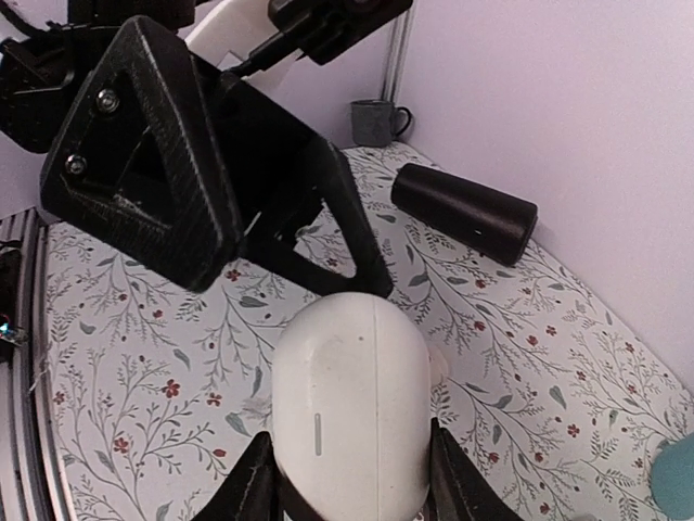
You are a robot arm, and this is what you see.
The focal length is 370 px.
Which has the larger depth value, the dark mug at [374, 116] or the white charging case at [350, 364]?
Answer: dark mug
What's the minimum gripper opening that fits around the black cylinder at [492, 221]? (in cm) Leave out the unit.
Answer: 8.5
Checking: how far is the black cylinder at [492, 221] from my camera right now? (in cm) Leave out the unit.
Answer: 47.1
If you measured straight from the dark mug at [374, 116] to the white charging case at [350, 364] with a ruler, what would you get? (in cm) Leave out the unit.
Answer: 69.2
